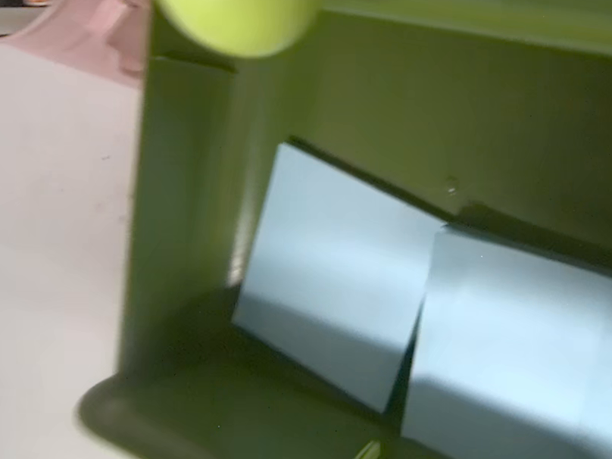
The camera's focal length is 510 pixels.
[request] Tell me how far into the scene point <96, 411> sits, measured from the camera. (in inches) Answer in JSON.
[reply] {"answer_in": 8.2}
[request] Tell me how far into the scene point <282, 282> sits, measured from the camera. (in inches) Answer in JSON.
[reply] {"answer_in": 9.1}
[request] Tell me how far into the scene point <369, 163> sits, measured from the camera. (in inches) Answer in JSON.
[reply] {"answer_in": 8.1}
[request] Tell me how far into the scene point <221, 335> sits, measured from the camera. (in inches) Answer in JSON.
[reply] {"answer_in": 9.6}
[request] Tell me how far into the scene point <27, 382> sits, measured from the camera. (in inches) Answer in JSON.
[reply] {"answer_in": 16.4}
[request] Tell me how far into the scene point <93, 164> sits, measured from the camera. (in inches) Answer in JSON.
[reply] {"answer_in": 15.4}
